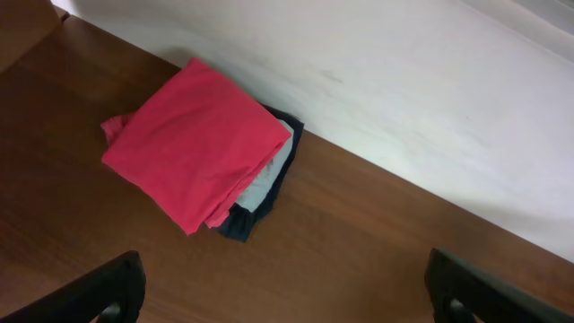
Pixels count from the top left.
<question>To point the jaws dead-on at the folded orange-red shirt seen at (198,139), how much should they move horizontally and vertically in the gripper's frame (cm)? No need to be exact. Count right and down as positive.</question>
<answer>(-14, 9)</answer>
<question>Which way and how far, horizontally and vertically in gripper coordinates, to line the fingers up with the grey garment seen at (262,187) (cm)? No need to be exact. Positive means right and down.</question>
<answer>(-4, 18)</answer>
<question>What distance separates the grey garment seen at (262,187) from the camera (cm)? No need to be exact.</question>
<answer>48</answer>
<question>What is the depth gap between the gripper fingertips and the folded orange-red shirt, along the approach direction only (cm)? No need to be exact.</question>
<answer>35</answer>
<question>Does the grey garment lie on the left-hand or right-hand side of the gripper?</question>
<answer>left</answer>
